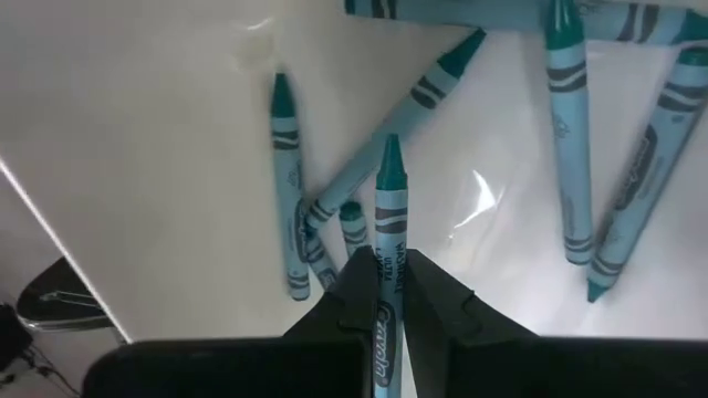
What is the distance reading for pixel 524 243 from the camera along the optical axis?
13.8 centimetres

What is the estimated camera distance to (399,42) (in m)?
0.107

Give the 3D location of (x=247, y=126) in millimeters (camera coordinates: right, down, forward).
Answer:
(-42, -29, 136)

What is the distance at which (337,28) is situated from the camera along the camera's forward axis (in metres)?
0.108

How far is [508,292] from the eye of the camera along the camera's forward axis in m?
0.155

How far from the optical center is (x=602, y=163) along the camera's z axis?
0.370ft

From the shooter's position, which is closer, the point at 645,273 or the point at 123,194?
the point at 645,273

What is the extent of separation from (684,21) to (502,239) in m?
0.082

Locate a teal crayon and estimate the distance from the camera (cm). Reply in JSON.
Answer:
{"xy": [389, 205], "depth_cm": 8.9}

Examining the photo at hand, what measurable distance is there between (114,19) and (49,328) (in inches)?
6.77

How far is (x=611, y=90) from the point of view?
0.101 meters

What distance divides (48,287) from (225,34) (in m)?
0.196

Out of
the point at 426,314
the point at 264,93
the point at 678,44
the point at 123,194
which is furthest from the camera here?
the point at 123,194

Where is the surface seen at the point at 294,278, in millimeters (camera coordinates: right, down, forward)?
(-27, 33, 156)

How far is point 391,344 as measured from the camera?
0.306ft

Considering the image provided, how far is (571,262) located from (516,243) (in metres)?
0.022

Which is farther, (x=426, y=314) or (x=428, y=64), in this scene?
(x=428, y=64)

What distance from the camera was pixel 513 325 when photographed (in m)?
0.063
